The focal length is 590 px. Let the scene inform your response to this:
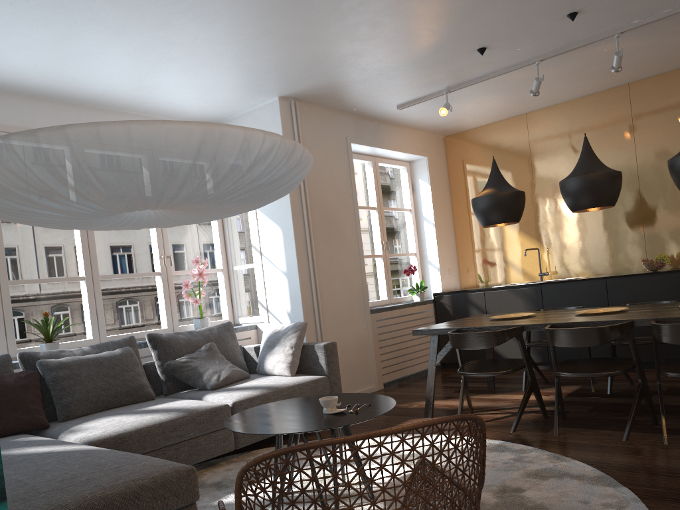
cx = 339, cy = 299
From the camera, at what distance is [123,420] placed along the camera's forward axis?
3.44 m

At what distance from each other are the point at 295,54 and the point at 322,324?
2.26 meters

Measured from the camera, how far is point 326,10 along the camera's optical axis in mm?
3664

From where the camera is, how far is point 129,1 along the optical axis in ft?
10.8

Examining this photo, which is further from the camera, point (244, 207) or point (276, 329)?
point (276, 329)

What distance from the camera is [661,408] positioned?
11.1 ft

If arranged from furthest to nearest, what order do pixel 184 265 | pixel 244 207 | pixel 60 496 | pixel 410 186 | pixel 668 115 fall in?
1. pixel 184 265
2. pixel 410 186
3. pixel 668 115
4. pixel 244 207
5. pixel 60 496

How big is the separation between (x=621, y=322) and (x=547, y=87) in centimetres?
315

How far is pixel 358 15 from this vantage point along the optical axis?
3.78m

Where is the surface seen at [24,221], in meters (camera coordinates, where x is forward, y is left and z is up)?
(2.35, 1.26, 0.31)

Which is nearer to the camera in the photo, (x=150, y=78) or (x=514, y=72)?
(x=150, y=78)

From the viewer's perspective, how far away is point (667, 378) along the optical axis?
16.2ft

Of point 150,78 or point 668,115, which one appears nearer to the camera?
point 150,78

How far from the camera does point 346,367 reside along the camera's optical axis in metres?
5.56

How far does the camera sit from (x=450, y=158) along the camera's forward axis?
7272mm

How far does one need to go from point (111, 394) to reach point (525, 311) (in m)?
4.12

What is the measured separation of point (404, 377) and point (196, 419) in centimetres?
334

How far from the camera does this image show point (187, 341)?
460 cm

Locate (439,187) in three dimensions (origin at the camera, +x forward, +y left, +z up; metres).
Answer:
(7.13, -1.21, 1.36)

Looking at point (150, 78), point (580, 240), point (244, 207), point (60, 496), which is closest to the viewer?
point (60, 496)

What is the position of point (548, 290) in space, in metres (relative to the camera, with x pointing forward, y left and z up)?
(5.91, -2.10, 0.09)

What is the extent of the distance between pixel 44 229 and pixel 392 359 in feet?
166

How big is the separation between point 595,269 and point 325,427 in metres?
4.77
